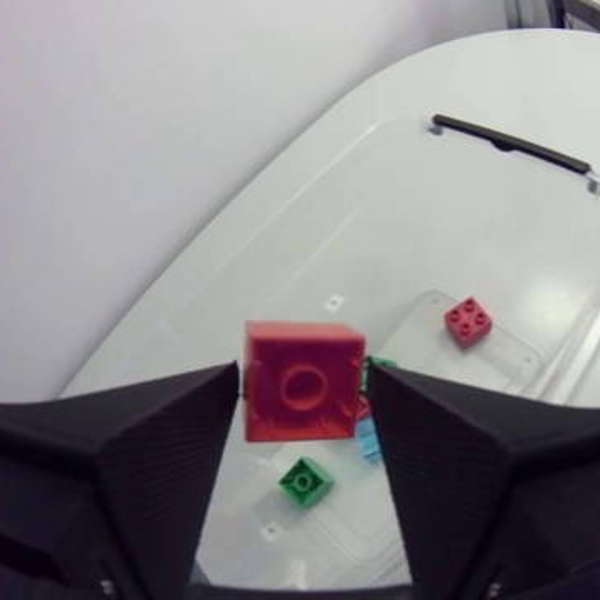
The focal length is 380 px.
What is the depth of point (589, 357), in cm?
24.8
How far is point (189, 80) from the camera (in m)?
0.453
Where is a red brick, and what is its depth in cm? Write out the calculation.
Location: (304, 379)
Opposite edges: (242, 381), (359, 381)
Size in the image = 359 − 242 = 117 px
Physical size ≈ 3.2 cm
Distance from the camera = focal length × physical size ÷ size in the image = 380 × 3.2 ÷ 117 = 10.4 cm
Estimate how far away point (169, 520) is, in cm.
5.7
